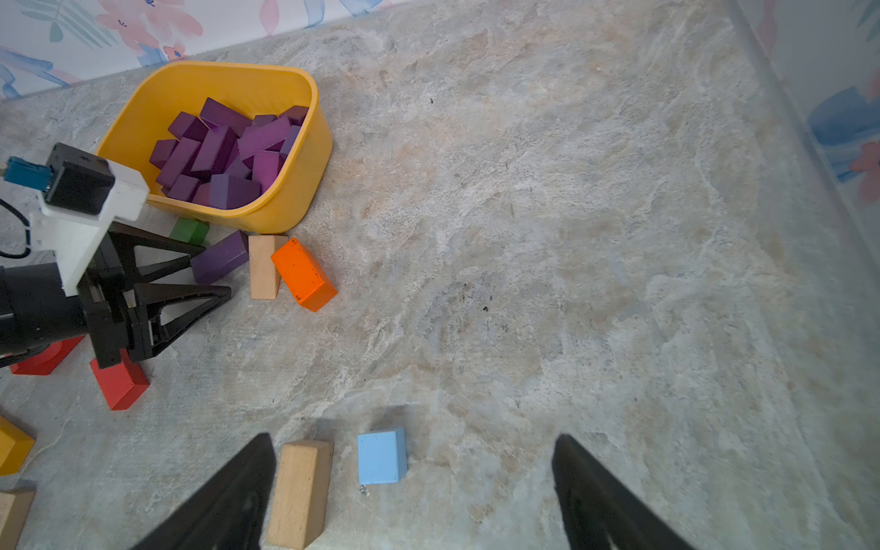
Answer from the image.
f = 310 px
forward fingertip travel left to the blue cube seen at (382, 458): 92 mm
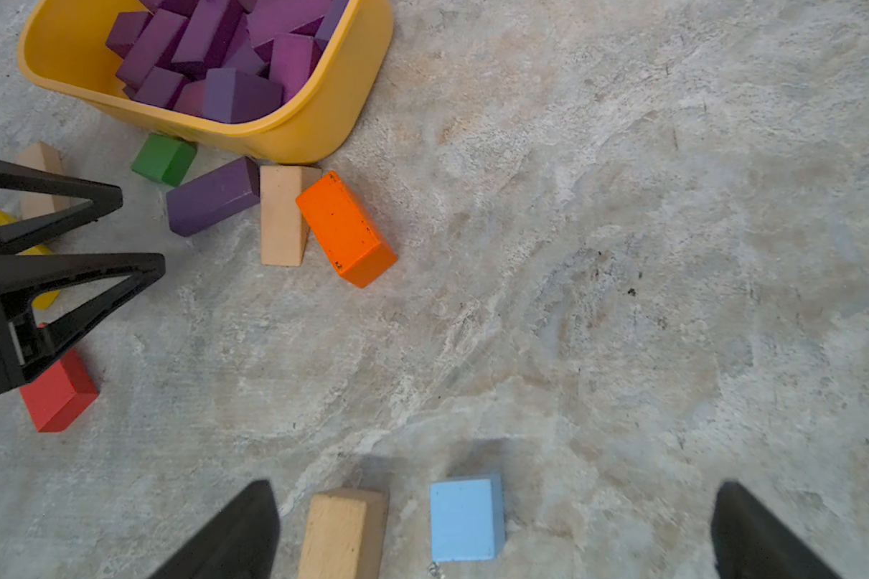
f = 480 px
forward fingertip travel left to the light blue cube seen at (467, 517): 93 mm
